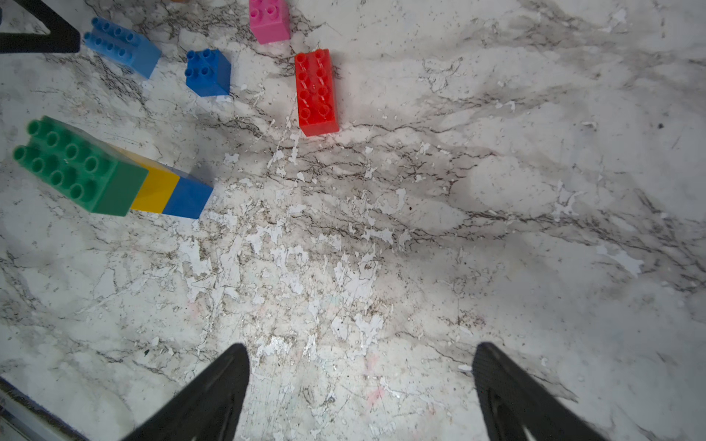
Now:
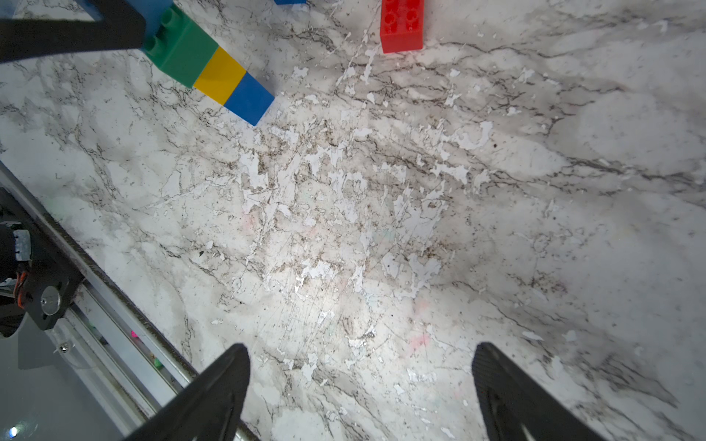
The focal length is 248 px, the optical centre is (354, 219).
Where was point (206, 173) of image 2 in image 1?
[144, 267]
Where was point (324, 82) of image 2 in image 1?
[256, 166]
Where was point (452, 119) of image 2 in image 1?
[373, 189]
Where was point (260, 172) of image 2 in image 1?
[202, 258]
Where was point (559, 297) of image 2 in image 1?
[480, 329]
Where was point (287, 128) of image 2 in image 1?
[225, 211]
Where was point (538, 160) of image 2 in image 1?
[445, 216]
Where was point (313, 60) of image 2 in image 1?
[242, 146]
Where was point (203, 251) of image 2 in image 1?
[149, 350]
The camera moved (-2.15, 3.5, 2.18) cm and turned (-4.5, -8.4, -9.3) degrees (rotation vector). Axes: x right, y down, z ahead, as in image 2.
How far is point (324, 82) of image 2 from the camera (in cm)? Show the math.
Same point in image 1: (256, 166)
Lens distortion: small, but non-square pixels can throw off triangulation
Estimated depth: about 21.7 cm
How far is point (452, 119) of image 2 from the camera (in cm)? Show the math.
Same point in image 1: (373, 189)
Lens distortion: small, but non-square pixels can throw off triangulation
Estimated depth: about 18.7 cm
